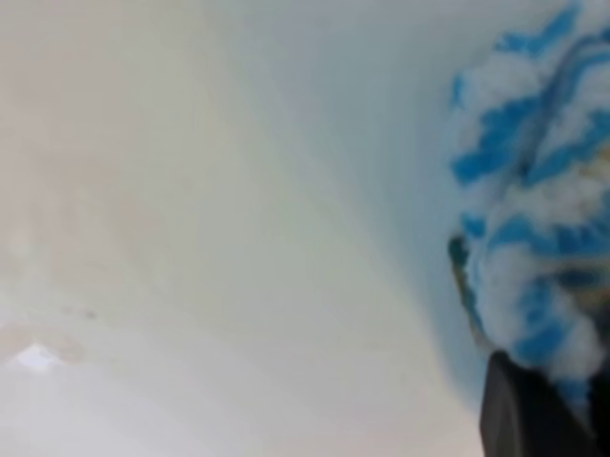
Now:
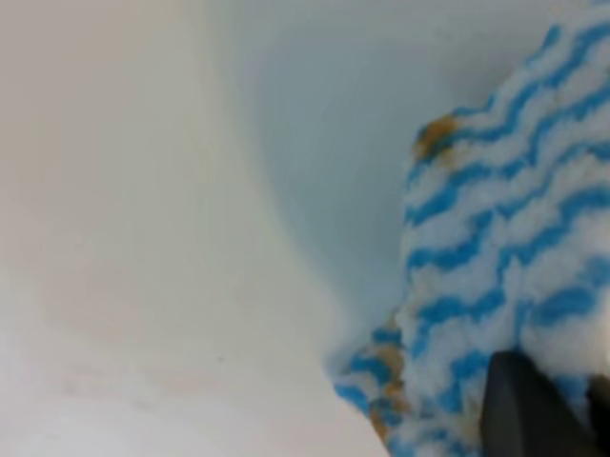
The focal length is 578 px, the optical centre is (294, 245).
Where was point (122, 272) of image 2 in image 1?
out of view
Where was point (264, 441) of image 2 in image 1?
[140, 438]
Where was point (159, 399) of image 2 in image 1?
out of view
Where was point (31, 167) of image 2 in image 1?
out of view
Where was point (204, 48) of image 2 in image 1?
out of view
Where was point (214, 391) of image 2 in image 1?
[63, 355]
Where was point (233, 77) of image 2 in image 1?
out of view
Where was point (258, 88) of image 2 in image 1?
out of view
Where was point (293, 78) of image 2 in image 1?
out of view
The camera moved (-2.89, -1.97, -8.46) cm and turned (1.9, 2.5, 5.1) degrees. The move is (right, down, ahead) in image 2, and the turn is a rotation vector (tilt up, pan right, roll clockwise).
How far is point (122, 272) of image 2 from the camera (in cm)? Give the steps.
Same point in image 1: out of view, so can't triangulate
Estimated depth ≈ 21.0 cm
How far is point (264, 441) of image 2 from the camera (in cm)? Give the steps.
Same point in image 1: (140, 438)
Lens distortion: small
Corrected for the turn = (140, 438) rotated by (-1.9, -2.5, -5.1) degrees = (130, 476)
Shift in x = 130 − 264 = -134 px
Pixels from centre = 130 − 294 = -164 px
Depth = (focal length × move right − pixels from centre × move ahead) ÷ shift = (578 × (-2.89) − (-164) × (-8.46)) ÷ (-134) = (-1670.42 − 1387.44) ÷ (-134) = -3057.86 ÷ (-134) = 22.8 cm
